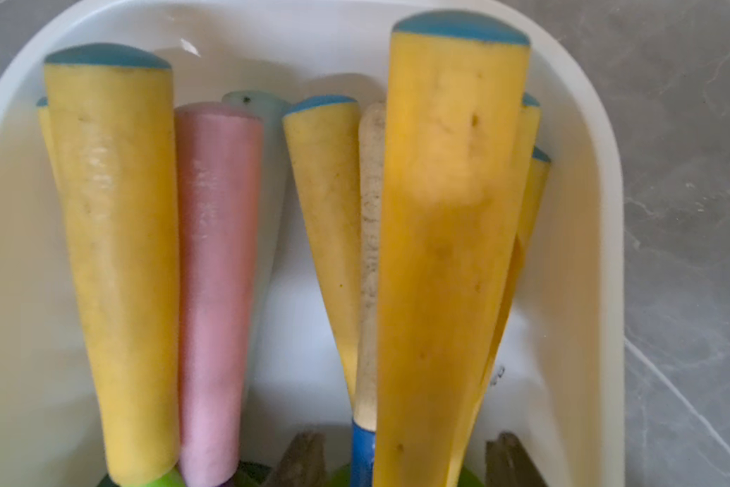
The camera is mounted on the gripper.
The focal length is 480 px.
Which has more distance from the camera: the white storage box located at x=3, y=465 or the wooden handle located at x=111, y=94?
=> the white storage box
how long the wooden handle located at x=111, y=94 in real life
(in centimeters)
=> 10.6 cm
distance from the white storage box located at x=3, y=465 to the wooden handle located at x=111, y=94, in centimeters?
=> 10.5 cm
